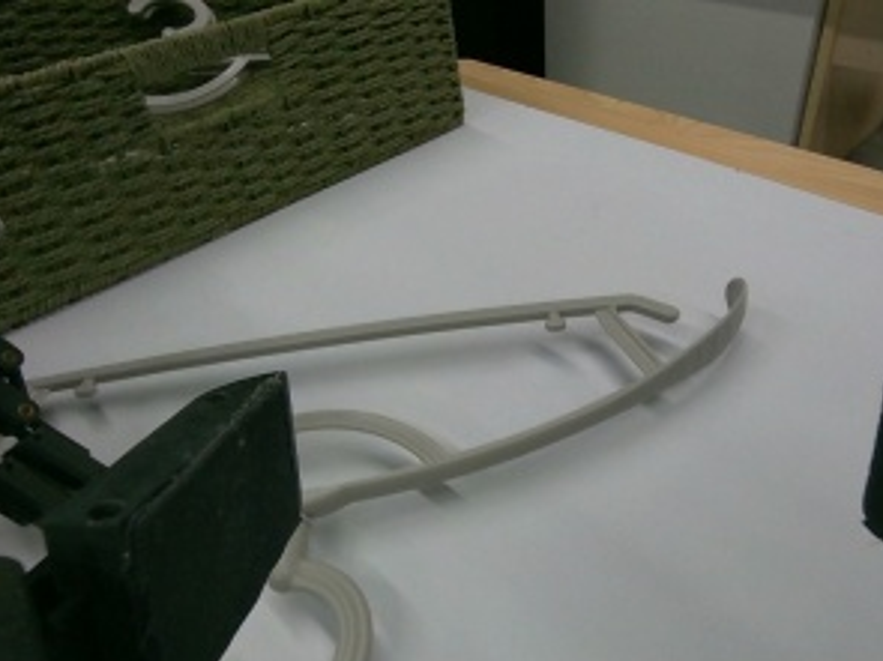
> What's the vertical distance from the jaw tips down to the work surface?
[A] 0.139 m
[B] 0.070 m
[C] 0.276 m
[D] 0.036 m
[A] 0.139 m
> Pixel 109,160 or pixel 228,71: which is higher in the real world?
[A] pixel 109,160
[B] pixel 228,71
[B] pixel 228,71
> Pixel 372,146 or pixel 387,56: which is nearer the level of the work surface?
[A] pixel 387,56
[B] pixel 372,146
[B] pixel 372,146
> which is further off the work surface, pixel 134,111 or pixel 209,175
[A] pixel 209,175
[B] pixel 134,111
[B] pixel 134,111
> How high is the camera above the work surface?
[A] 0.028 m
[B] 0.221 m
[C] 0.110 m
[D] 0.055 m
[B] 0.221 m
